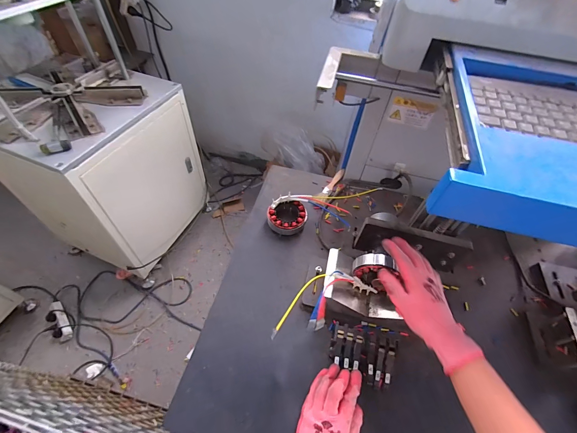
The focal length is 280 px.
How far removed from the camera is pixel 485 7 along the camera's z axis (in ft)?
1.289

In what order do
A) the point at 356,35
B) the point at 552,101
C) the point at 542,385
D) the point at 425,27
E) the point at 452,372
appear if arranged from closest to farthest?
the point at 452,372 → the point at 552,101 → the point at 425,27 → the point at 542,385 → the point at 356,35

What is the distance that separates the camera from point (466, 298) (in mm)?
578

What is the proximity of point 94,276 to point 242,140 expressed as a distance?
3.546 feet

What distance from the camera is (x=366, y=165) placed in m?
0.706

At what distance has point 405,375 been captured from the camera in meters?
0.478

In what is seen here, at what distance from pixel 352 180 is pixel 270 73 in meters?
0.962

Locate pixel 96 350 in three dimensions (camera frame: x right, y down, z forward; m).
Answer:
(-0.812, 0.567, 1.197)

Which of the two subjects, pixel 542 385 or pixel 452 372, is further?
pixel 542 385

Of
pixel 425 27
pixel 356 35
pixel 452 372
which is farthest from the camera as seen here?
pixel 356 35

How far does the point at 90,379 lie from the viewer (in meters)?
1.096

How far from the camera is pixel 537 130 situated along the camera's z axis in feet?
1.130

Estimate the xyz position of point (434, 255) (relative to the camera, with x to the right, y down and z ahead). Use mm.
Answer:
(286, 76, 555)

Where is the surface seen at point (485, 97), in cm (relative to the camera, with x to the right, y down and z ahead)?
(26.0, -15.7, 37.5)

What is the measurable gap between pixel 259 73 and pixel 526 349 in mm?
1470

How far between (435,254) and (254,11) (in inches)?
50.87

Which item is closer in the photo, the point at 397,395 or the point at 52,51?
the point at 397,395

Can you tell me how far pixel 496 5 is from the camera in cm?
39.1

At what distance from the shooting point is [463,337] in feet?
1.164

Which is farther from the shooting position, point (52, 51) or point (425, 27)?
point (52, 51)

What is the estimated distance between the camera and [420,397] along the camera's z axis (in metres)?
0.471

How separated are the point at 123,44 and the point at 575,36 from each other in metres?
1.555

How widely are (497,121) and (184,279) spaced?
1356 mm
